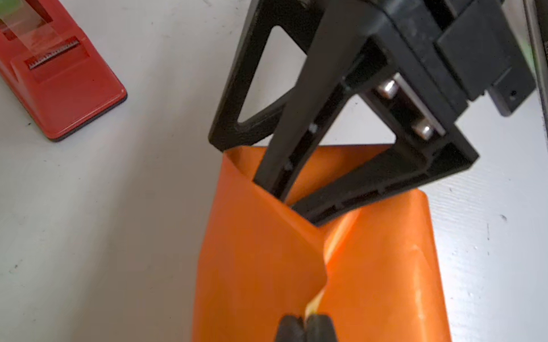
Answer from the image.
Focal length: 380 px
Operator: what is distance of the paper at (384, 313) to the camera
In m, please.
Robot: 0.138 metres
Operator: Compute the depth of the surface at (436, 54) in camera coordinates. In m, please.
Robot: 0.098 metres
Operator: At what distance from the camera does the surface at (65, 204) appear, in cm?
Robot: 27.6 centimetres
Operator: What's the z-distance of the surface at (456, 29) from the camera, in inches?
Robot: 3.7 inches
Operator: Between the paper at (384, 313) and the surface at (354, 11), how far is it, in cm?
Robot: 9.7 centimetres
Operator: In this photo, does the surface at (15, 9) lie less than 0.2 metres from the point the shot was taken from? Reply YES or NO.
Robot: NO
